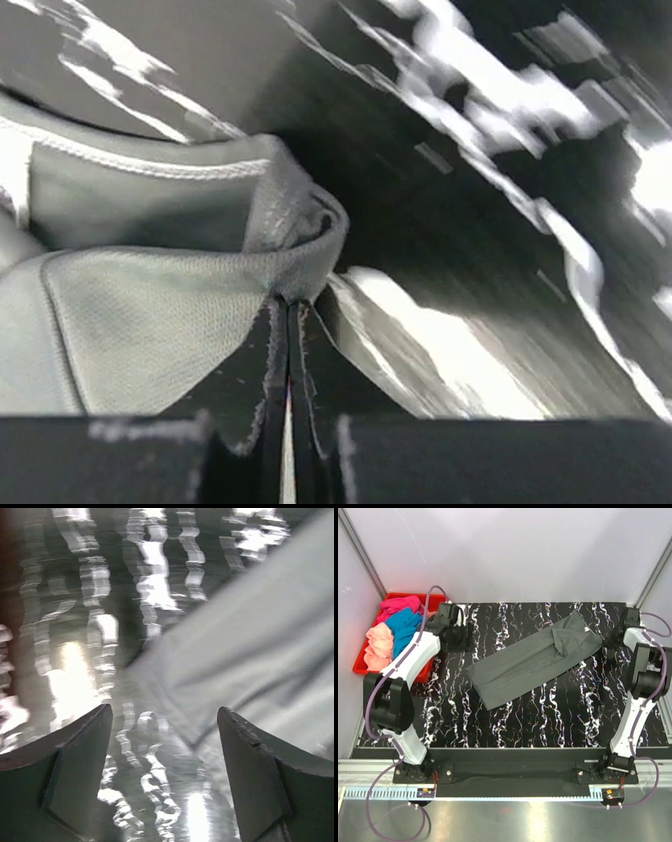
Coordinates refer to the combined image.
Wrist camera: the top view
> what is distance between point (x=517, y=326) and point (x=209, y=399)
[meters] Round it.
0.09 m.
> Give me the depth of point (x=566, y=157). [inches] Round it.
5 in.
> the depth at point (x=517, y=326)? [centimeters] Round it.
15 cm.
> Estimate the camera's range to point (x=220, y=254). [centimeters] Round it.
16 cm.
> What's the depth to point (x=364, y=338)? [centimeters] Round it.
16 cm.
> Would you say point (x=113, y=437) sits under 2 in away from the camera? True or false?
True.
